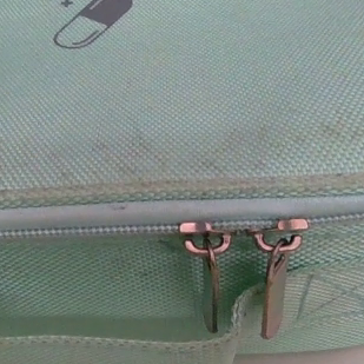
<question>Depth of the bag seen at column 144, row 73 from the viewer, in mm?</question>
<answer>148 mm, roughly.</answer>
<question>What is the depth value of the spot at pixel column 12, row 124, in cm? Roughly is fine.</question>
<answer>About 13 cm.</answer>
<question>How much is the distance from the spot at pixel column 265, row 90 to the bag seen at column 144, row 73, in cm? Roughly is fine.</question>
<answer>About 4 cm.</answer>
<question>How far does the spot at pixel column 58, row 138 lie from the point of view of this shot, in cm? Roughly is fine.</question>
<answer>Roughly 13 cm from the viewpoint.</answer>
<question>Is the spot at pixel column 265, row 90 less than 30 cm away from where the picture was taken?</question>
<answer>yes</answer>
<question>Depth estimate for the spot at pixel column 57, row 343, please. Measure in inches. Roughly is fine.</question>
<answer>I'd estimate 5 in.</answer>
